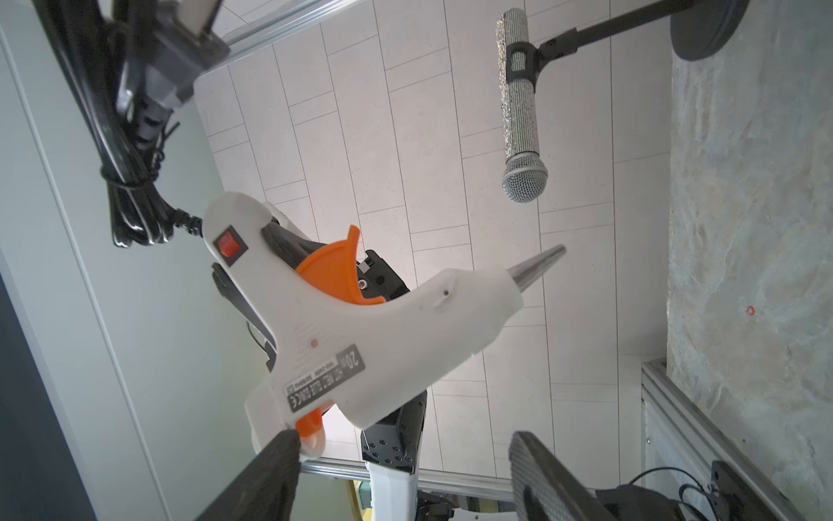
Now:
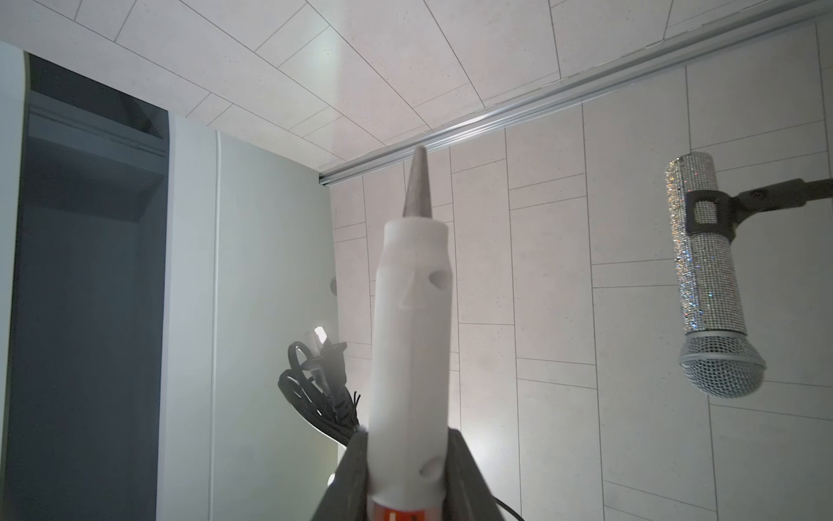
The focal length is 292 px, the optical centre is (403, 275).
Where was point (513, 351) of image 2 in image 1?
[407, 228]
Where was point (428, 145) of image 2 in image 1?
[295, 20]
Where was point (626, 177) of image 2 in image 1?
[482, 49]
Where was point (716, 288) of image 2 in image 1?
[522, 122]
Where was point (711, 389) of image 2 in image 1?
[518, 196]
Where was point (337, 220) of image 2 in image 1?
[208, 125]
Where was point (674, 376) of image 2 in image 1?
[520, 218]
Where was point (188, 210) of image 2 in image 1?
out of view
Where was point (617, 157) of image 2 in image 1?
[474, 29]
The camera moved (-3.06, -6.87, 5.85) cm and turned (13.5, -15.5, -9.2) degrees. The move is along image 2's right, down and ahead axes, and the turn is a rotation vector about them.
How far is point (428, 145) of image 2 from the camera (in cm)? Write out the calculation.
Same point in image 1: (295, 20)
Lens distortion: small, but non-square pixels can throw off triangulation
Depth by eye ≈ 68.4 cm
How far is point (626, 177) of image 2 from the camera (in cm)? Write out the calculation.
Same point in image 1: (482, 49)
Lens distortion: small, but non-square pixels can throw off triangulation
Depth by eye ≈ 49.8 cm
